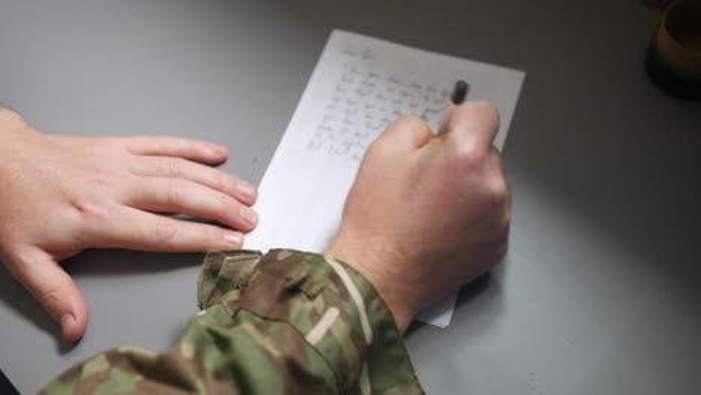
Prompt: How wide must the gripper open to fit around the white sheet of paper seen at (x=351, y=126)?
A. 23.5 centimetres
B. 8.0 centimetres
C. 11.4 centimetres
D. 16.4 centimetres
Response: D. 16.4 centimetres

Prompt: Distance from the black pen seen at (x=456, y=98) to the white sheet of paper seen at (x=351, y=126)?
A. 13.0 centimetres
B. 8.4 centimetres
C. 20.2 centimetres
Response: B. 8.4 centimetres

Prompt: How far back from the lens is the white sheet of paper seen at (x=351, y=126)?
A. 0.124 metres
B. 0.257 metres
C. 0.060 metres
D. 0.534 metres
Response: D. 0.534 metres

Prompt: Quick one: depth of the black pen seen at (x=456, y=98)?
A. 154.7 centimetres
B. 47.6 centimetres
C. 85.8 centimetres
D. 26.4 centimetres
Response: B. 47.6 centimetres

